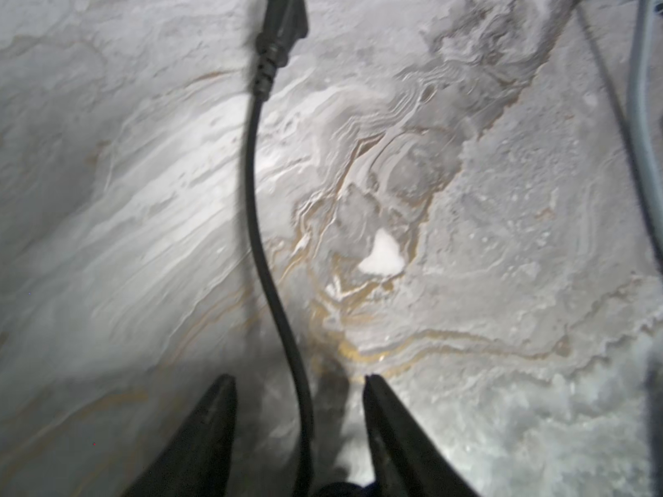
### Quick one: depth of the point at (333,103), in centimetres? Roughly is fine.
14 cm

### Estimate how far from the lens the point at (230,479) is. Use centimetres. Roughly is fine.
9 cm

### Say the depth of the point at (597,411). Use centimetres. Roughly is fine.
14 cm

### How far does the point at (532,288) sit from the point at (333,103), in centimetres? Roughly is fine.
12 cm

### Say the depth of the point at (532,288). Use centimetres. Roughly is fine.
14 cm

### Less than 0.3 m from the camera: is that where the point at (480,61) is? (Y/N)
Y

